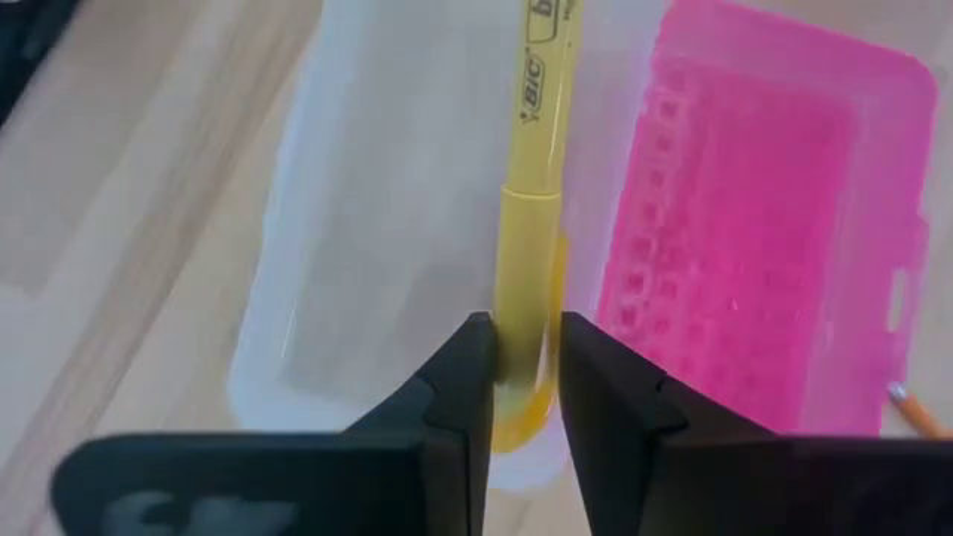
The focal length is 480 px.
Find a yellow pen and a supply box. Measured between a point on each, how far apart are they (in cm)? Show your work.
Yellow pen: at (532, 224), depth ≈ 9.1 cm
Supply box: at (448, 268), depth ≈ 21.4 cm
Offset in the image plane ≈ 2.4 cm
Depth offset = 21.4 − 9.1 = 12.3 cm
Straight-line distance = √(offset in the image plane² + depth offset²) = √(2.4² + 12.3²) = 12.5 cm
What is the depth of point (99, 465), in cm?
3.4
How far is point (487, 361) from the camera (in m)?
0.09
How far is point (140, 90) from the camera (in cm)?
20.9
